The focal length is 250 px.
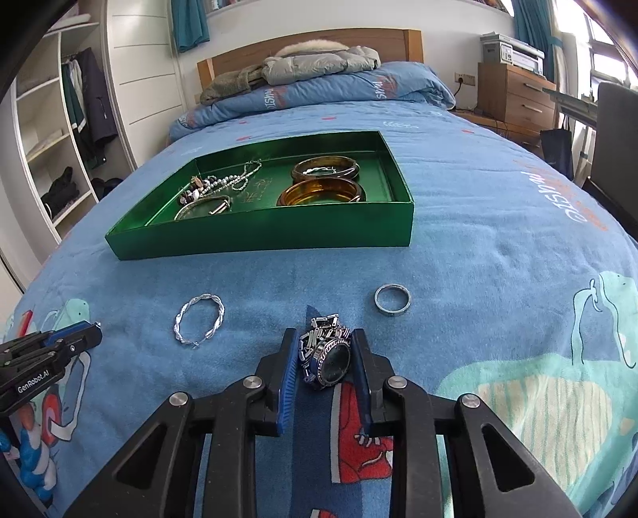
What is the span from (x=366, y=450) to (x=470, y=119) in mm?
1654

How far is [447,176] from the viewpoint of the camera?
251 millimetres

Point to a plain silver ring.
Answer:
[392, 299]

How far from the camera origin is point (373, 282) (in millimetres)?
145

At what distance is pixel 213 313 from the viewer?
0.143 m

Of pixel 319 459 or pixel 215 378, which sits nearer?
pixel 319 459

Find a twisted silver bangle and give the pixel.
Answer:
(199, 320)

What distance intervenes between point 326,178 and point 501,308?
183mm

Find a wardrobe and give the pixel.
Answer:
(60, 139)

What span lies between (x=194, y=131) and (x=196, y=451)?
1468 mm

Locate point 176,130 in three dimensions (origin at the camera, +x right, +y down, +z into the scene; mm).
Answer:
(-839, -800, 1031)

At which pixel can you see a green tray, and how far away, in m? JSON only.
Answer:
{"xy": [259, 235], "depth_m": 0.170}

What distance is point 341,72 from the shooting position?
92.3cm

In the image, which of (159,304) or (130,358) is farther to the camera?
(159,304)

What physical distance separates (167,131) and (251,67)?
0.789 meters

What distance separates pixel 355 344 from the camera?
4.03 inches

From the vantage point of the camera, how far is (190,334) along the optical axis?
5.25 inches

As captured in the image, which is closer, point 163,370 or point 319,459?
point 319,459

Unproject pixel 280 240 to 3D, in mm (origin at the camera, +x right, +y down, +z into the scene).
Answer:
(-31, -22, 171)

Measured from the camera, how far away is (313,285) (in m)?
0.148

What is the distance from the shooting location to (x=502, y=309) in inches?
4.62

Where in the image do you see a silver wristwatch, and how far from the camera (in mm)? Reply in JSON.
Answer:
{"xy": [328, 354], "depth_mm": 106}
